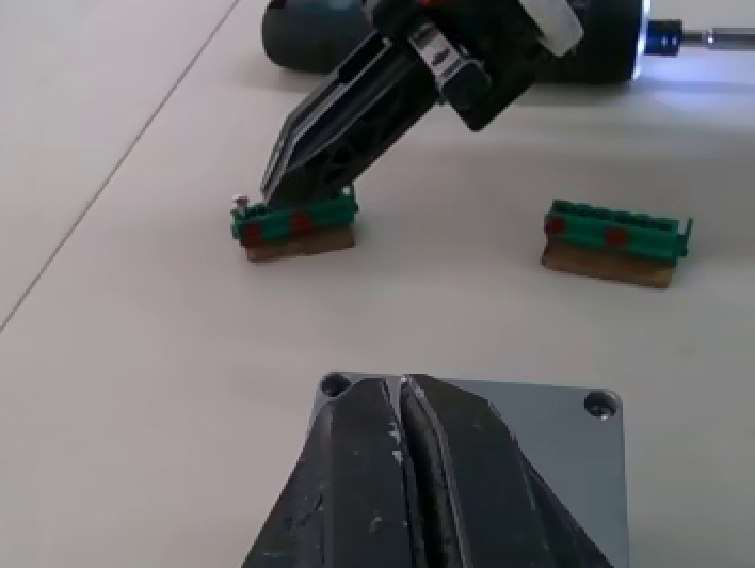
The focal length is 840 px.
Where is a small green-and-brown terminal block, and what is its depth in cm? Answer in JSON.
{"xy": [316, 227], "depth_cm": 30.6}
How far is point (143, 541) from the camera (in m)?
0.237
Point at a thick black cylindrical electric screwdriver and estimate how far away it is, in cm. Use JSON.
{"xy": [310, 28], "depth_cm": 36.6}
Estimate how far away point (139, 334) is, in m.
0.293
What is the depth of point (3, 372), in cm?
29.0
